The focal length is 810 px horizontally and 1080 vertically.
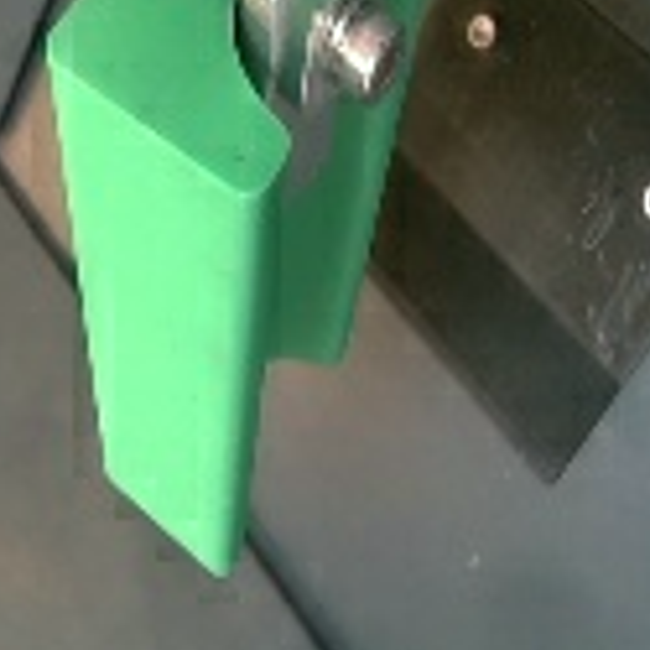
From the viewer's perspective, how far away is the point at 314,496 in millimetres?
370

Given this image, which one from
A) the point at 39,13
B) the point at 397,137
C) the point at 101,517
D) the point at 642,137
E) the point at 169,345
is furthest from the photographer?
the point at 39,13

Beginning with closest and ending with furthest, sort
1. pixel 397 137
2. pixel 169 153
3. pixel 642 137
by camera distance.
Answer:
pixel 169 153
pixel 642 137
pixel 397 137

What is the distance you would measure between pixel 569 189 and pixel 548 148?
13 mm

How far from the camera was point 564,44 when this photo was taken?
0.305 meters

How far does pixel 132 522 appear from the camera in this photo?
1.223ft

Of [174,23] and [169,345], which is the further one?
[169,345]

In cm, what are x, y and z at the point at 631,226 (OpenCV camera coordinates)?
(10.5, -2.6, 30.2)

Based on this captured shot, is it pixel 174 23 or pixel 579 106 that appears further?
pixel 579 106

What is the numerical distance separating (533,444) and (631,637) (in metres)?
0.074

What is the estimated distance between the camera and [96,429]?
386mm

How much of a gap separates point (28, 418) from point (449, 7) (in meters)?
0.238

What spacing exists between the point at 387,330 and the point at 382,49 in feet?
0.794

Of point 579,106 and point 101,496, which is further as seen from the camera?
point 101,496

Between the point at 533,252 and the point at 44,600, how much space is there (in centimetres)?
23.5

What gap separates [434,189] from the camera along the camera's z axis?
1.076 feet

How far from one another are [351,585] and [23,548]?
14.9 cm

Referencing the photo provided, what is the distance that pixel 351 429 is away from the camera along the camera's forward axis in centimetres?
36.0

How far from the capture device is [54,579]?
35.8cm

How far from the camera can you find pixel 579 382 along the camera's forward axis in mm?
307

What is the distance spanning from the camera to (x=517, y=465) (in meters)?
0.333

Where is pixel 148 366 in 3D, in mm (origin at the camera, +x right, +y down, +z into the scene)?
(-34, 6, 153)

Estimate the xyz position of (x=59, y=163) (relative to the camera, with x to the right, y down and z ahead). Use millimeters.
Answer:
(-141, -64, 414)
